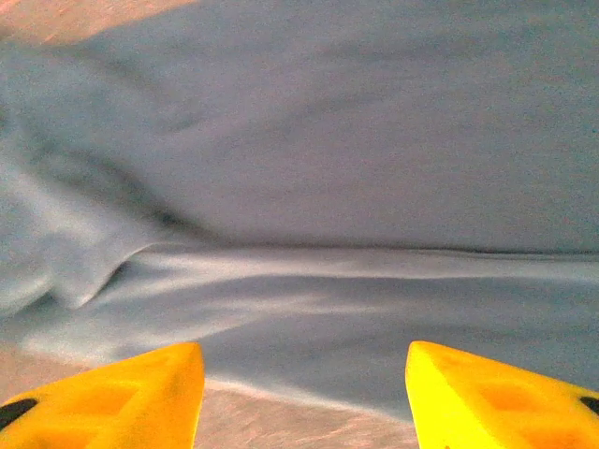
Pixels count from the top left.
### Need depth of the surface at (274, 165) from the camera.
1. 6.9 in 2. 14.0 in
1

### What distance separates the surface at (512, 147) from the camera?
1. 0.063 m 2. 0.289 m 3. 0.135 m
3

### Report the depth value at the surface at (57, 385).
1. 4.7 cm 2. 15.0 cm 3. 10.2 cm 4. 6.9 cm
4

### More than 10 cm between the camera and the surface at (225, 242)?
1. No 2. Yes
2

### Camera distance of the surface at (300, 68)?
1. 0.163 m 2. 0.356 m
1

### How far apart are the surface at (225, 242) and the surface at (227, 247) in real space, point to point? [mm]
3 mm.

